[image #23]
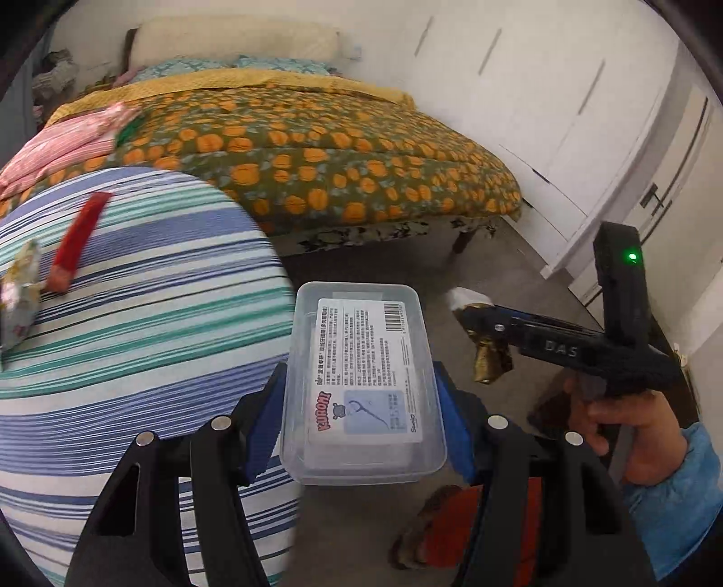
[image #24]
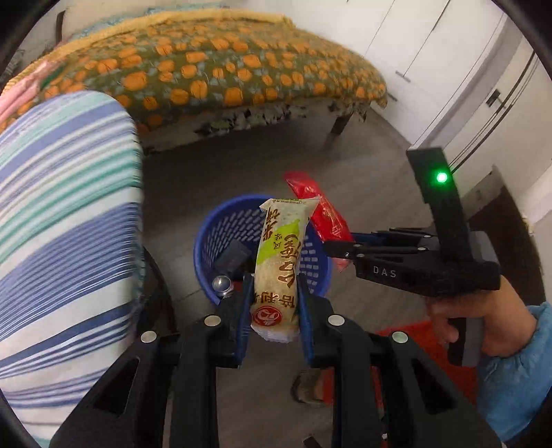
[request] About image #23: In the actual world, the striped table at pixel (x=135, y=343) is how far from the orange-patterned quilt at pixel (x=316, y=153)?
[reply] 49.3 cm
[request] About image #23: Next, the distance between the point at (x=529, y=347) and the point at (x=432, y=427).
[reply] 8.9 cm
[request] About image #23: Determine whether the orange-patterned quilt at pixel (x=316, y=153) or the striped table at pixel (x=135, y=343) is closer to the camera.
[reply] the striped table
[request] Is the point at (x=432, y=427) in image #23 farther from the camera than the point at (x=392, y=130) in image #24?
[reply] no
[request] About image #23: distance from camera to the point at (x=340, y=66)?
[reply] 185.5 cm
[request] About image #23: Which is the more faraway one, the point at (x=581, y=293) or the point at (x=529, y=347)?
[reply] the point at (x=581, y=293)
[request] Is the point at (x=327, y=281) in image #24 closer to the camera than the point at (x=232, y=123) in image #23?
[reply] yes
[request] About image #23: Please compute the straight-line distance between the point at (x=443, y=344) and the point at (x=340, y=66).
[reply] 256.1 cm
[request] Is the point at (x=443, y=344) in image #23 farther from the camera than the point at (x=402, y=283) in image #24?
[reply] yes
